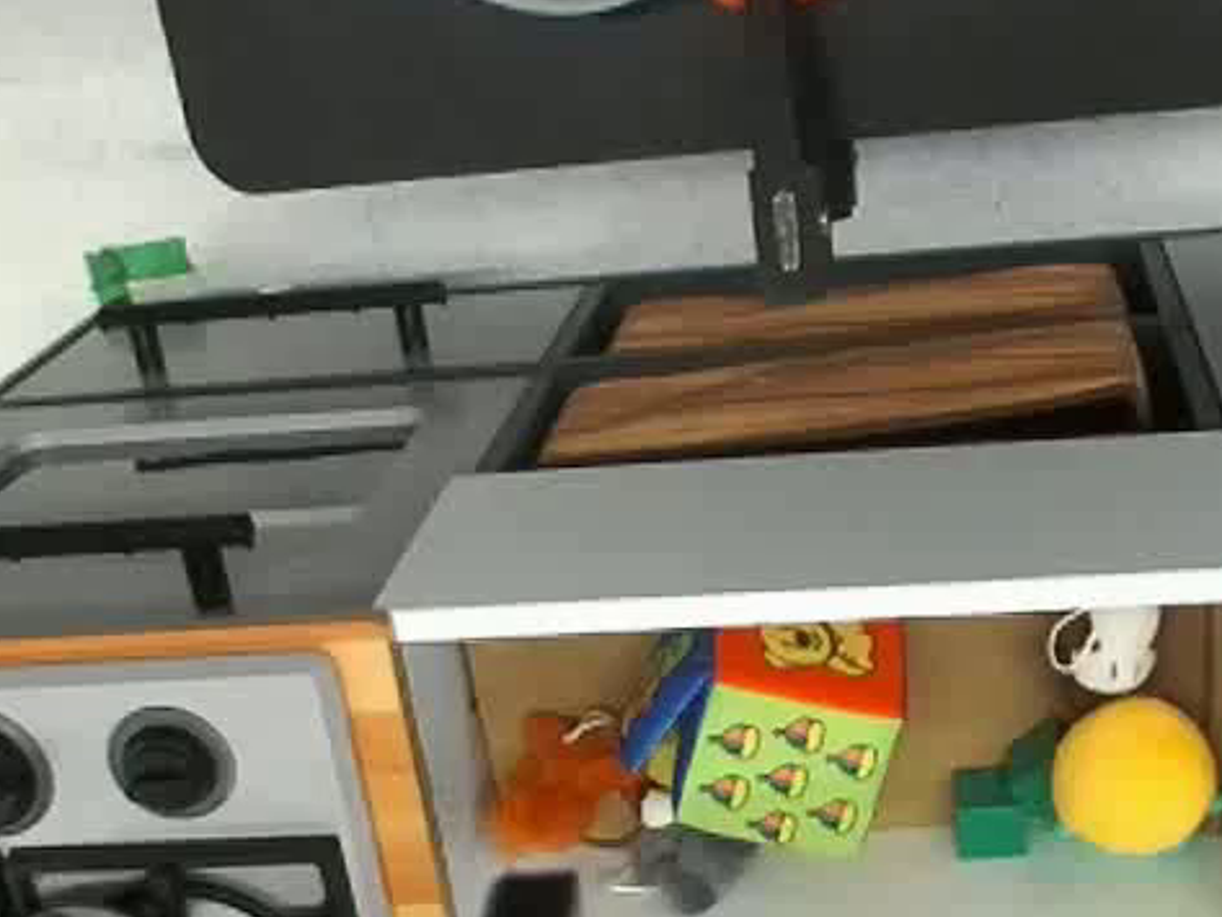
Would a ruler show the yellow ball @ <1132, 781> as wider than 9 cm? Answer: Nope
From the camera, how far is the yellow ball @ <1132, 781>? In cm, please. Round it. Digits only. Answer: 79
